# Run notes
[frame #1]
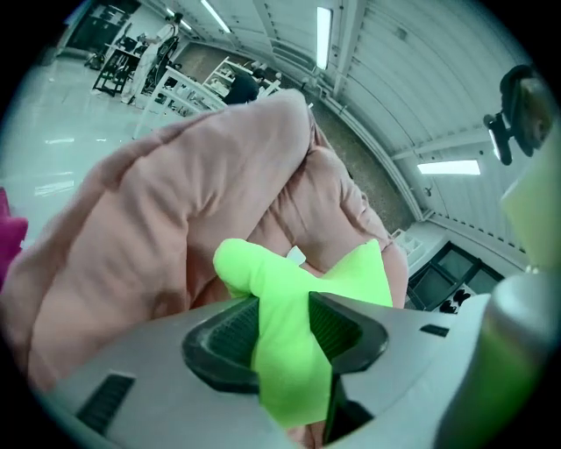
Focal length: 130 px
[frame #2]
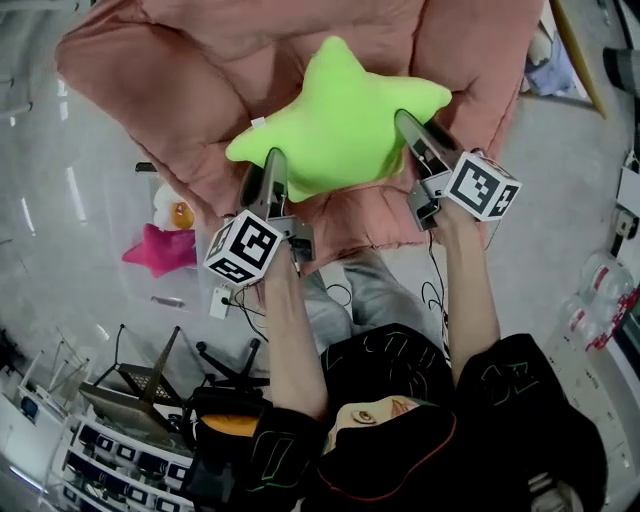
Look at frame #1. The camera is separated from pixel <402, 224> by 290 cm.
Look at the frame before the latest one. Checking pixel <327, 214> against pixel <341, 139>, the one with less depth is pixel <327, 214>.
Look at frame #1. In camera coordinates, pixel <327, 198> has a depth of 27 cm.
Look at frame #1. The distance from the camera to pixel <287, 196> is 26 cm.
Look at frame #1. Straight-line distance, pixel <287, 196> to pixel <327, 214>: 9 cm.
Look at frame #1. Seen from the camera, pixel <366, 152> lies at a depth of 265 cm.
